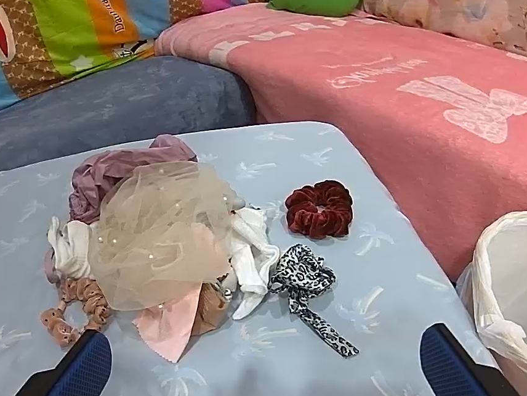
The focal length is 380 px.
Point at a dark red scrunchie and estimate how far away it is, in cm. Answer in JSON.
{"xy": [317, 210], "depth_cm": 40.7}
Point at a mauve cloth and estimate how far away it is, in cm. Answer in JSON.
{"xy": [102, 174], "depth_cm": 35.0}
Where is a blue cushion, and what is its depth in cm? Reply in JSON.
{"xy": [143, 99], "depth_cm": 78.7}
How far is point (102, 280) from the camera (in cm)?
28.4
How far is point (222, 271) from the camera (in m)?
0.312
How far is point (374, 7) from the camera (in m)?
1.172
